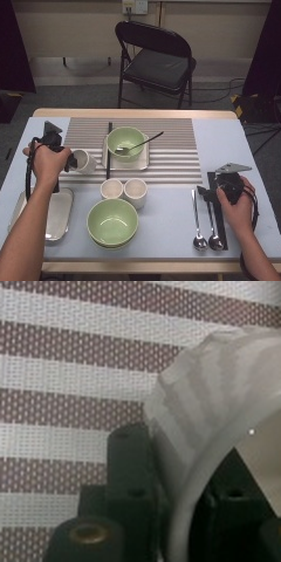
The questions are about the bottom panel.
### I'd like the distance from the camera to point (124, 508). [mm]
79 mm

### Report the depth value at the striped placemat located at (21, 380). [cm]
15.1 cm

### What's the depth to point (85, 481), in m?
0.156 m

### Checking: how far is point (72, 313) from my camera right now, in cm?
15.9 cm

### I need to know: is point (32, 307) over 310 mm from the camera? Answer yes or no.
No

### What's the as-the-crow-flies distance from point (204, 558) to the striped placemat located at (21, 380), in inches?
3.7 in

